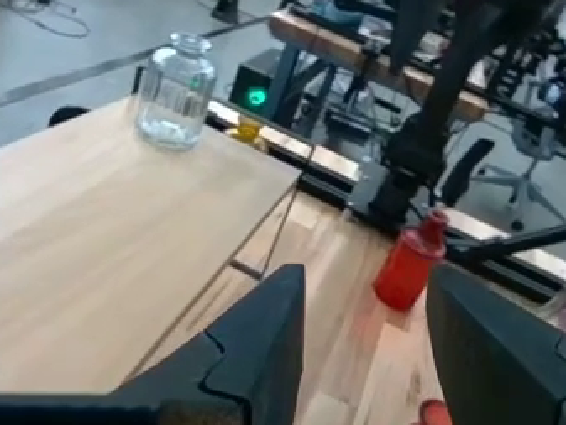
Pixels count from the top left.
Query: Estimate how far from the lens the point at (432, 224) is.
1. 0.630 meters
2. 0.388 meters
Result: 1
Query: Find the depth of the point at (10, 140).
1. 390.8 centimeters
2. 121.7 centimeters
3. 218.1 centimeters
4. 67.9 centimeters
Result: 3
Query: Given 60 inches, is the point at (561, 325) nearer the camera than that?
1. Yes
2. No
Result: 1
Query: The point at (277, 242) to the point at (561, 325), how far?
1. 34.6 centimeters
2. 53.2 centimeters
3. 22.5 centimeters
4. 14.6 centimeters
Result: 1
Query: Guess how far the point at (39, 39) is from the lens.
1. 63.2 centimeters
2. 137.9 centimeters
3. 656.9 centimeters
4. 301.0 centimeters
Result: 4
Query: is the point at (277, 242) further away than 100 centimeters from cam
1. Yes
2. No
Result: 2
